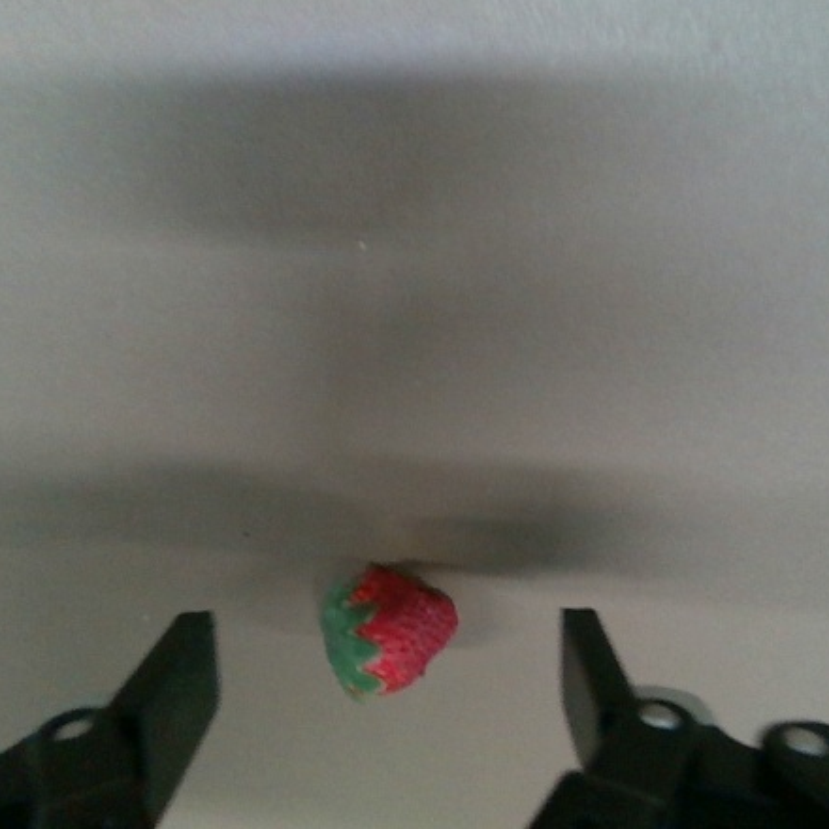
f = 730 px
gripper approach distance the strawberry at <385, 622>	20 mm.
